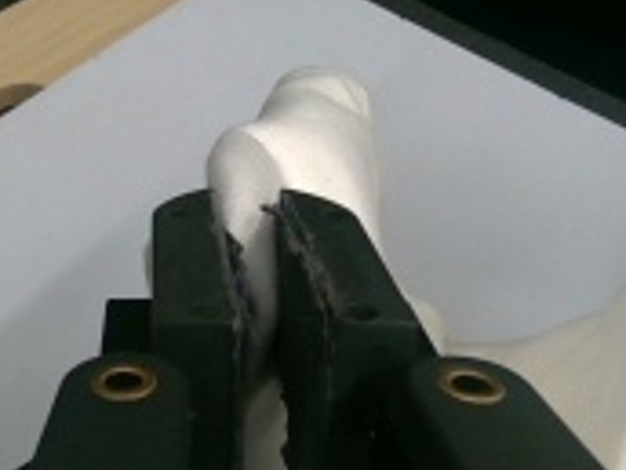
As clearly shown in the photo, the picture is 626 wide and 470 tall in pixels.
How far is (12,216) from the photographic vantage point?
0.396 metres

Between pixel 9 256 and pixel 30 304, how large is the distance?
31 millimetres

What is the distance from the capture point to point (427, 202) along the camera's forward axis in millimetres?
479

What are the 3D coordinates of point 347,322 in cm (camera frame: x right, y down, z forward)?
(0.3, 0.8, 7.9)

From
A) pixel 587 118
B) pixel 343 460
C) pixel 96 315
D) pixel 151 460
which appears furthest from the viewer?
pixel 587 118

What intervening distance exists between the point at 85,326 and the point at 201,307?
30.3 cm

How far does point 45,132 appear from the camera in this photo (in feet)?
1.444

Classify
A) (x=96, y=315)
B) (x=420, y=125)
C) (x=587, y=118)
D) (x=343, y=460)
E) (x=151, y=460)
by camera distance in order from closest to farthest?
1. (x=151, y=460)
2. (x=343, y=460)
3. (x=96, y=315)
4. (x=420, y=125)
5. (x=587, y=118)

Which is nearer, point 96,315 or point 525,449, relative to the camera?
point 525,449

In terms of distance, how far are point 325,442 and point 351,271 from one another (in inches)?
0.73

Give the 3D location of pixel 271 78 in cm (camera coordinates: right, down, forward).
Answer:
(-2.9, -10.3, 51.9)

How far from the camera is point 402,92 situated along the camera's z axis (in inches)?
21.31

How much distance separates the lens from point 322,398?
8.0 centimetres

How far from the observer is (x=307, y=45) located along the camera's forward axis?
1.813 ft

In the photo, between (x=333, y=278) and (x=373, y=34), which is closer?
(x=333, y=278)

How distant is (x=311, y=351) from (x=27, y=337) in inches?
11.94

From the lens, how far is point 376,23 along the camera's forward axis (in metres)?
0.590

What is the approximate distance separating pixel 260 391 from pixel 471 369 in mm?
28

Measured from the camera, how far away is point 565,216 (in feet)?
1.637

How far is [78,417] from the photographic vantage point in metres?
0.064

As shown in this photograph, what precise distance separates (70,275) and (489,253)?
232 mm

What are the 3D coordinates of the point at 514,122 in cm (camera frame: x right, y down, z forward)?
(13.0, -7.5, 54.9)

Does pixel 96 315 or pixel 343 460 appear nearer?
pixel 343 460
